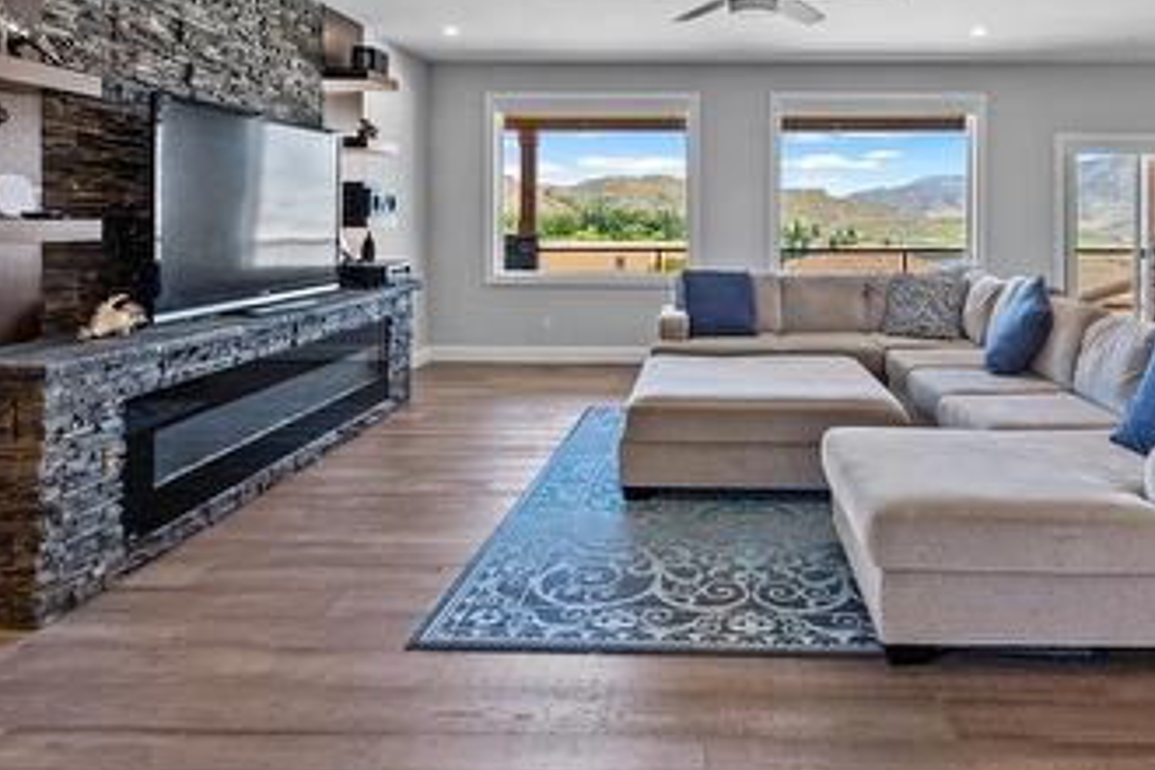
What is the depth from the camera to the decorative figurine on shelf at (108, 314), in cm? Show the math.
Edge pixels: (78, 330), (149, 320)
Physical size across the line of sight ≈ 26.3 cm
Size in the image = √((149 - 78)² + (330 - 320)²) = 72 px
Focal length ≈ 1030 px
Distance from the camera = focal length · physical size / size in the image = 1030 · 26.3 / 72 = 376.2 cm
